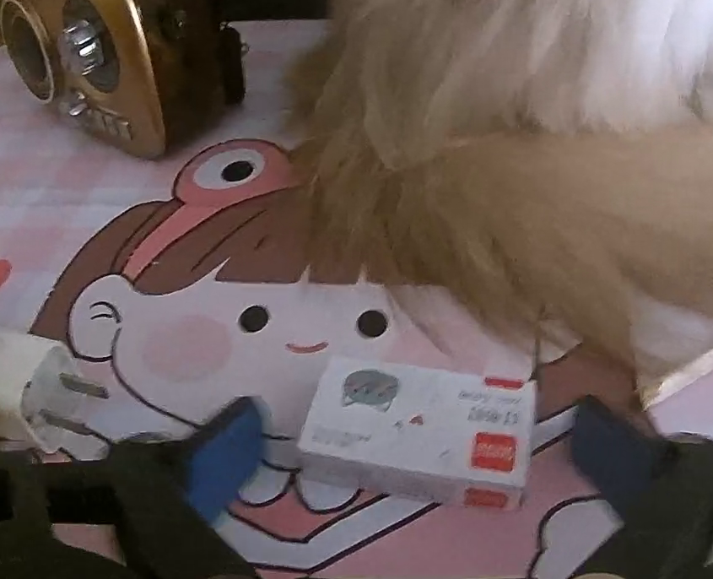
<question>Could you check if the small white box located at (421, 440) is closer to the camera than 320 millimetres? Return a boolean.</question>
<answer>True</answer>
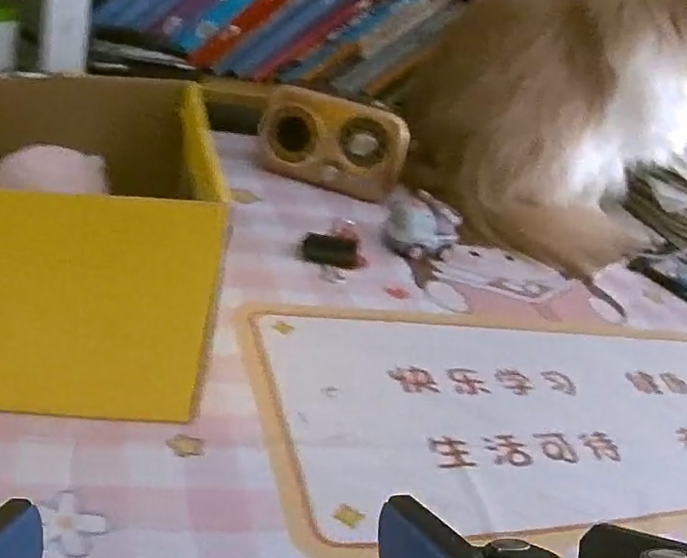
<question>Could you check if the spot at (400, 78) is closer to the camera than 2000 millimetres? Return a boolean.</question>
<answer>True</answer>
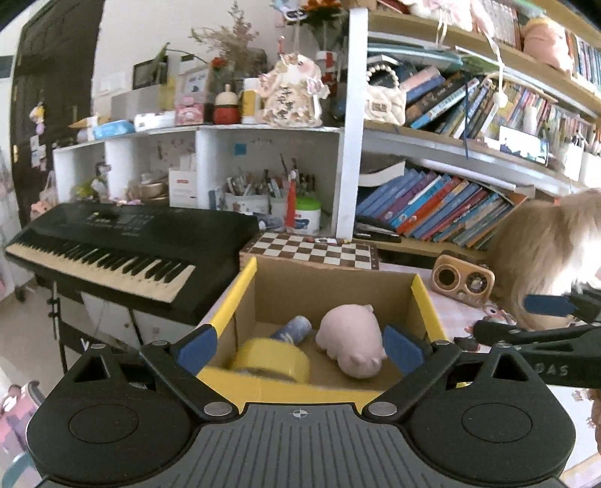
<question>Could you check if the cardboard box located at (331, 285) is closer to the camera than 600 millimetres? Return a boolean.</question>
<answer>True</answer>
